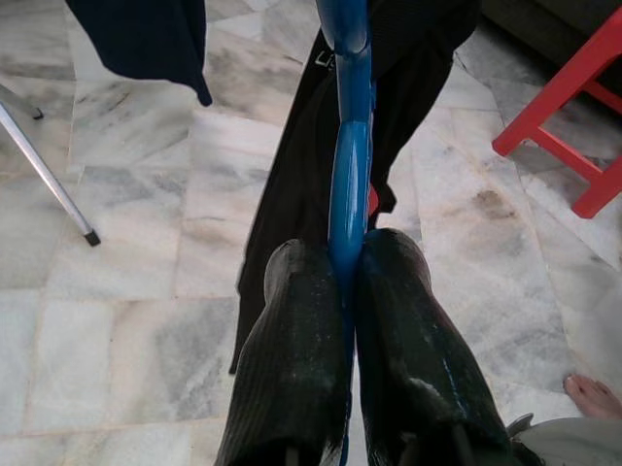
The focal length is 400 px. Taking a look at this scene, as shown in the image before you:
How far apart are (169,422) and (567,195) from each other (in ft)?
3.966

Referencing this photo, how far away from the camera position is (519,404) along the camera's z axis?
2.874ft

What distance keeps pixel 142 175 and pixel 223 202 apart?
22.8 cm

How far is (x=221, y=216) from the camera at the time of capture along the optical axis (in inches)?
39.34

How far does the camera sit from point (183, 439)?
0.763m

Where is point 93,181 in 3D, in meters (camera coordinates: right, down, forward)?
(-0.574, -0.131, 1.009)

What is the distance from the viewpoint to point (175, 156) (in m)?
1.073

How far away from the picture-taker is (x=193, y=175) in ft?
3.444

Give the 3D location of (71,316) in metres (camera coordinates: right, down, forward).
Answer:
(-0.530, 0.183, 0.845)

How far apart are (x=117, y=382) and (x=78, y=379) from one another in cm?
7.7

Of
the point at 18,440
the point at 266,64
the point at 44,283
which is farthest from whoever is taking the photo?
the point at 266,64

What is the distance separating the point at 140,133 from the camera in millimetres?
1099

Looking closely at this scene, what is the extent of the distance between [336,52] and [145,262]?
93.0cm

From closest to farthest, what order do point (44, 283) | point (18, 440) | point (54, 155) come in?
point (18, 440)
point (44, 283)
point (54, 155)

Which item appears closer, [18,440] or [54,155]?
[18,440]

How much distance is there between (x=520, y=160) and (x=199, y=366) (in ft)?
3.537

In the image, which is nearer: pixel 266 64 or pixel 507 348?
pixel 507 348

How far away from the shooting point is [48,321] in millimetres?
835

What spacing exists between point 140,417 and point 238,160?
2.162 ft

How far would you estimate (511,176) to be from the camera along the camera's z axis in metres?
1.180

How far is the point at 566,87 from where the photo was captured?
1010 millimetres

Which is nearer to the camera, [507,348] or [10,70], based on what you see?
[507,348]

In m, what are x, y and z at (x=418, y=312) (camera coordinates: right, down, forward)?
(0.016, 0.013, 0.064)
